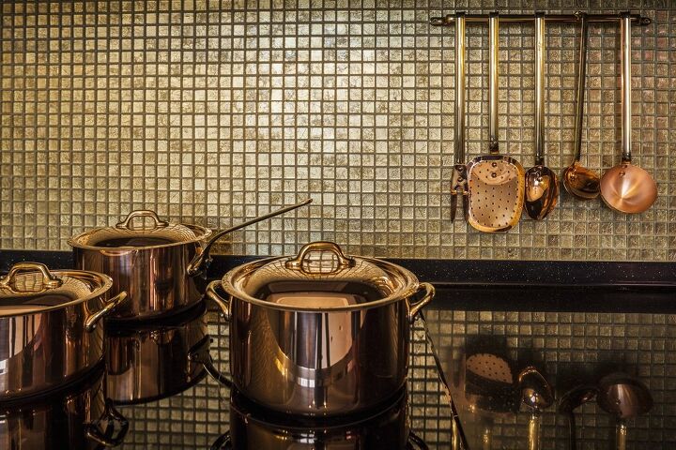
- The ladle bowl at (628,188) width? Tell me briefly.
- roughly 10.1 cm
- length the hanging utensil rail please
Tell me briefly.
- 38.1 cm, roughly.
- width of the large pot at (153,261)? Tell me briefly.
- 16.3 cm
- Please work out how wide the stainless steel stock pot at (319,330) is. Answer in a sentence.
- I'd estimate 21.7 cm.
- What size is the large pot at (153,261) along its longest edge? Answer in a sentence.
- It comes to about 37.4 cm.
